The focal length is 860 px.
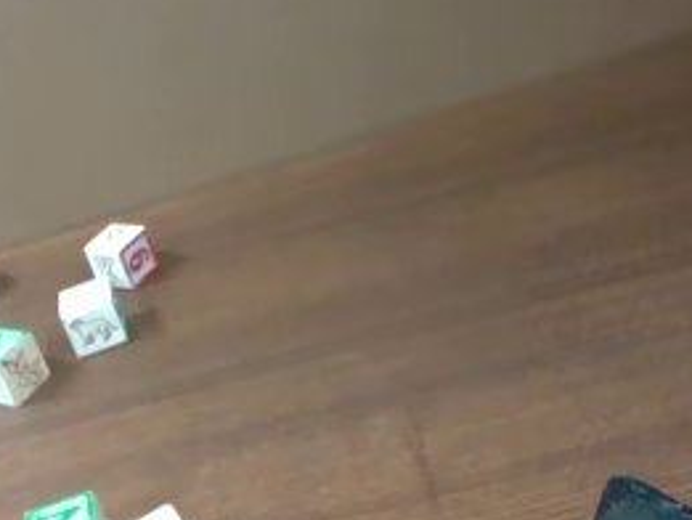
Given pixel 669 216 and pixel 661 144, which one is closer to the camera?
pixel 669 216

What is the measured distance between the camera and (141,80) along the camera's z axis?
1.886ft

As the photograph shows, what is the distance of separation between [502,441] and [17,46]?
1.293 feet

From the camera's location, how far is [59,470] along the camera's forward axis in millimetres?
394

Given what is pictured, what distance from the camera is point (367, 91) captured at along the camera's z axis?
0.62m

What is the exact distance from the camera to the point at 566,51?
64.2 centimetres

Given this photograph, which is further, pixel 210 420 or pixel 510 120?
pixel 510 120

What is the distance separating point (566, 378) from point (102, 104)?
357mm

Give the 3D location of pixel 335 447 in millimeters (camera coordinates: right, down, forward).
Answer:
(-6, 79, 376)

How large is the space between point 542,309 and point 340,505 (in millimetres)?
142

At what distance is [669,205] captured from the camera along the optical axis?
1.578 ft

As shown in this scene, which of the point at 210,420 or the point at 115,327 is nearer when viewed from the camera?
the point at 210,420

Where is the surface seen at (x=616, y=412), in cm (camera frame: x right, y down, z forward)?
(10.2, 5.8, 36.4)

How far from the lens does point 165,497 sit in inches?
14.51

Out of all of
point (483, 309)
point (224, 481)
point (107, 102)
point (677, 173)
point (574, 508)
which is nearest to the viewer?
point (574, 508)

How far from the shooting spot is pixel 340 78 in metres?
0.61

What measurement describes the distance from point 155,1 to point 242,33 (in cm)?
6.4

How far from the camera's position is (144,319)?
0.49 meters

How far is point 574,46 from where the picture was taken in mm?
641

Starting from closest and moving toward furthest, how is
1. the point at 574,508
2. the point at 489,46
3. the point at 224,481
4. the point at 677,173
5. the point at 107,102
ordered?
the point at 574,508 < the point at 224,481 < the point at 677,173 < the point at 107,102 < the point at 489,46

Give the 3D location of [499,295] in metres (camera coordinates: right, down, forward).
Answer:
(0.072, 0.017, 0.443)

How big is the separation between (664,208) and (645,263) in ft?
0.17

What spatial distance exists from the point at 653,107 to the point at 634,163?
0.237ft
